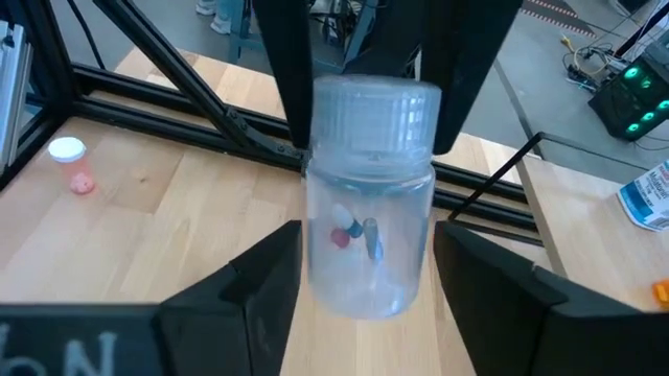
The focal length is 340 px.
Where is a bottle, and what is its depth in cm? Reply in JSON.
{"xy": [370, 171], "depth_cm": 7.6}
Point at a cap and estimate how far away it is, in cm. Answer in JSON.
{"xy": [66, 146], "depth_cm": 31.5}
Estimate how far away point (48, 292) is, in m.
0.294
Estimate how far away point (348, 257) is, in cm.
8.6
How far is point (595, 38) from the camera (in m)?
3.148
